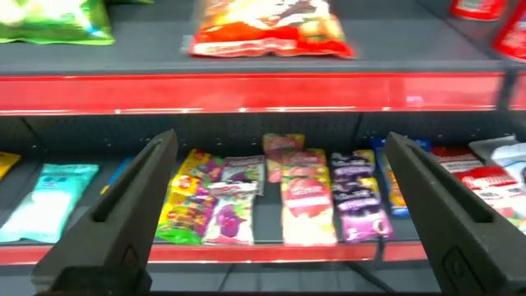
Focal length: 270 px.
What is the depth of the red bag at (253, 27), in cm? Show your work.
Real size ≈ 15.4 cm
Opposite edges: (201, 27), (341, 28)
Apparent size = sqrt((341 - 201)^2 + (28 - 27)^2) = 140 px
Distance from the camera = focal length * real size / apparent size = 270 * 15.4 / 140 = 29.7 cm
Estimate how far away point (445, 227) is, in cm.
8.5
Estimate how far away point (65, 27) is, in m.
0.320
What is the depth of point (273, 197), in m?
0.657
